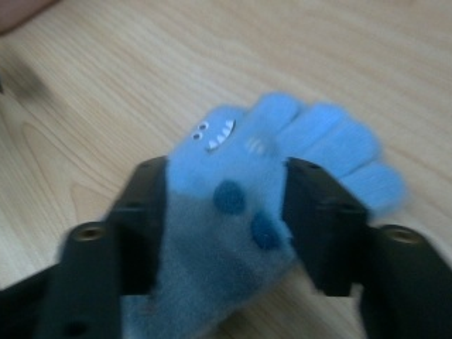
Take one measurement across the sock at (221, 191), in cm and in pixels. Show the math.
Real size ~ 7.3 cm
Edge pixels: (186, 138), (278, 278)
Size in pixels = sqrt((278 - 186)**2 + (278 - 138)**2) = 168 px
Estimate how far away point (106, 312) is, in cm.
4.9
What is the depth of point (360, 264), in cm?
7.2
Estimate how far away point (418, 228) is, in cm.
13.1
